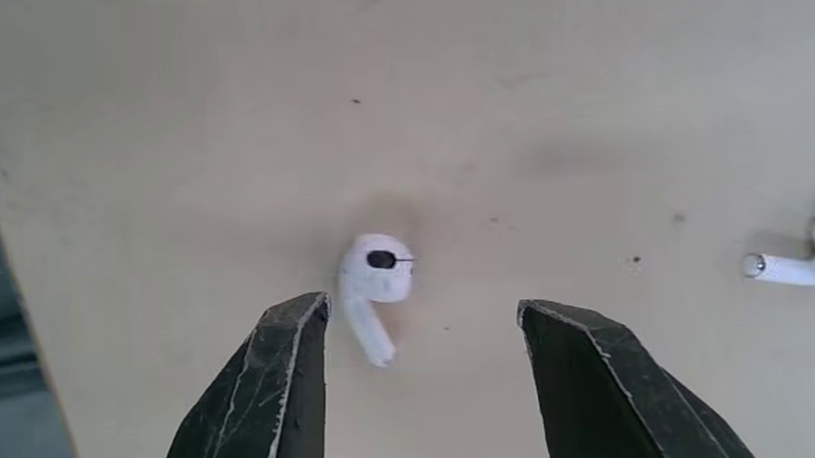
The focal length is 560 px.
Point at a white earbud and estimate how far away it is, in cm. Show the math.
Location: (376, 274)
Edges: (366, 356), (380, 234)
Apparent size = sqrt((380 - 366)^2 + (356 - 234)^2) = 123 px
Physical size: about 2.8 cm
Depth = focal length * physical size / apparent size = 560 * 2.8 / 123 = 12.7 cm
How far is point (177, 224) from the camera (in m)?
0.117
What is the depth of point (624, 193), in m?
0.124
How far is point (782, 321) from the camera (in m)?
0.135
